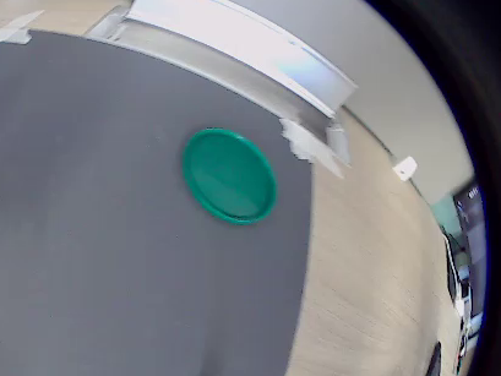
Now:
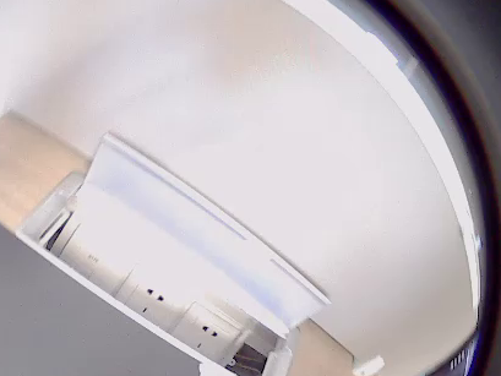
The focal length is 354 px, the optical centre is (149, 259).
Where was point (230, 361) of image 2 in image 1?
[301, 124]
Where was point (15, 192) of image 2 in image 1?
[72, 19]
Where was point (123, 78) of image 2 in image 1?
out of view
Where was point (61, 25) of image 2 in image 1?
out of view
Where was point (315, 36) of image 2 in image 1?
out of view
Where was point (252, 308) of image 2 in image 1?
[297, 89]
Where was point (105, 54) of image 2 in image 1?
out of view
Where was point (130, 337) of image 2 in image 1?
[215, 93]
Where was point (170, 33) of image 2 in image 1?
out of view
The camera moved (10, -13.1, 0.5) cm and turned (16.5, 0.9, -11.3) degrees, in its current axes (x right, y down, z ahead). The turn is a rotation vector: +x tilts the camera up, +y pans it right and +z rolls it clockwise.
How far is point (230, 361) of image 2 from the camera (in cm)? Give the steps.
Match in image 1: (301, 124)
Lens distortion: too large to triangulate
Depth ≈ 35.4 cm
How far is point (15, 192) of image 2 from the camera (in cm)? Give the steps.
Match in image 1: (72, 19)
Lens distortion: too large to triangulate
Depth ≈ 34.9 cm
